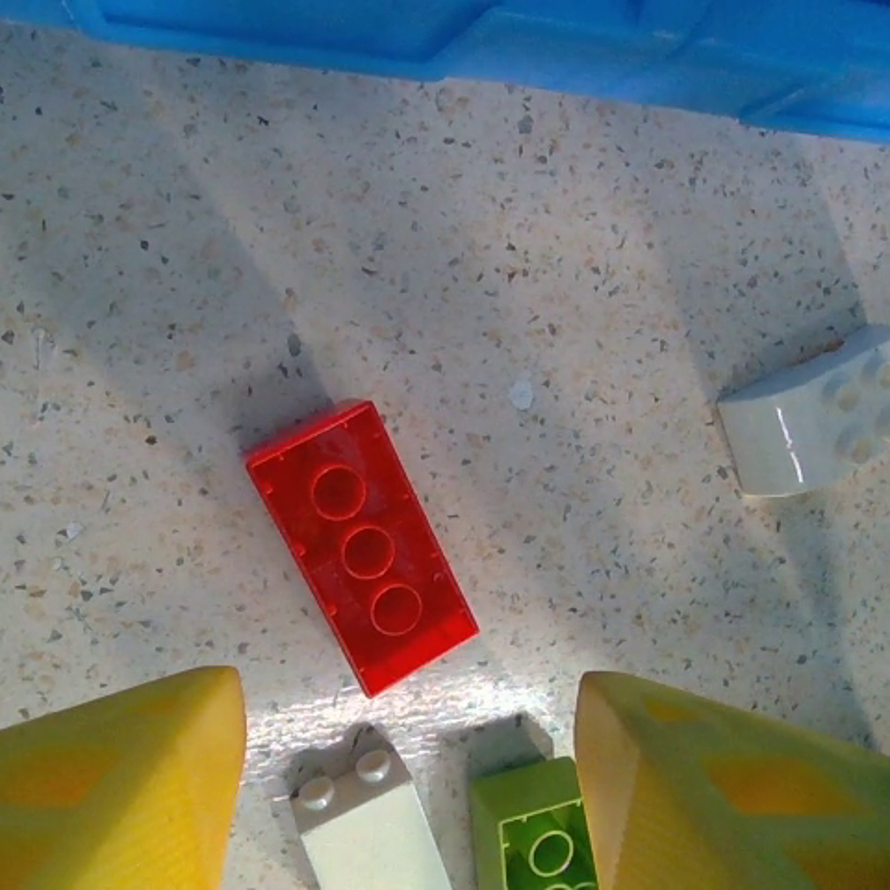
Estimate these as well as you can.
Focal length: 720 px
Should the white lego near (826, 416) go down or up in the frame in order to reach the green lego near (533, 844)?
down

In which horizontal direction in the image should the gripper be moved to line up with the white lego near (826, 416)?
right

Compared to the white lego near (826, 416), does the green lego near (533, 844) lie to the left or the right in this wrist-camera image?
left

